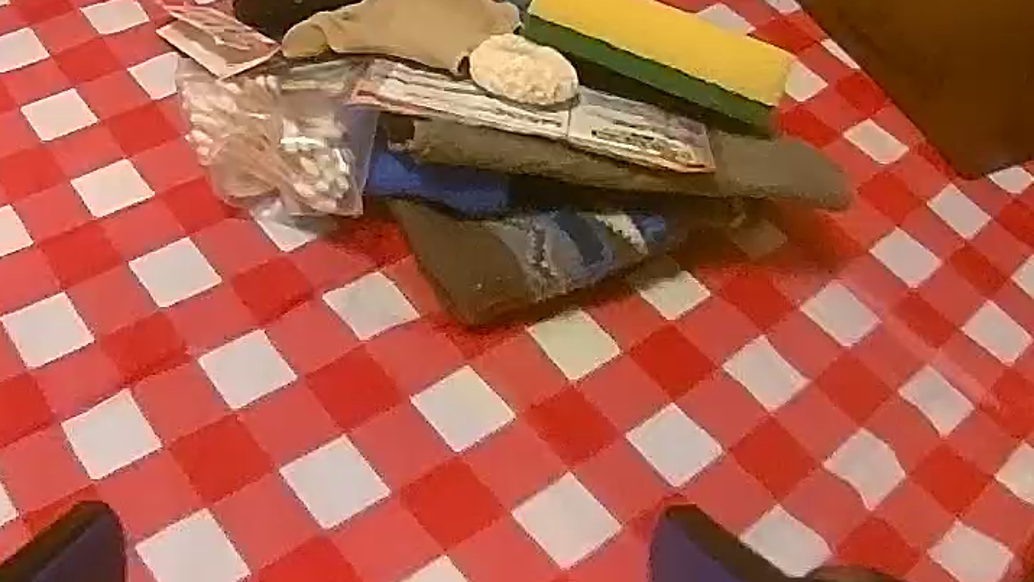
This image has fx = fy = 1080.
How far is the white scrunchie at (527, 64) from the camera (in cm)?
41.9
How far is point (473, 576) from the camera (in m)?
0.330
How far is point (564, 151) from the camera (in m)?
0.384
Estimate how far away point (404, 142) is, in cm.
39.5
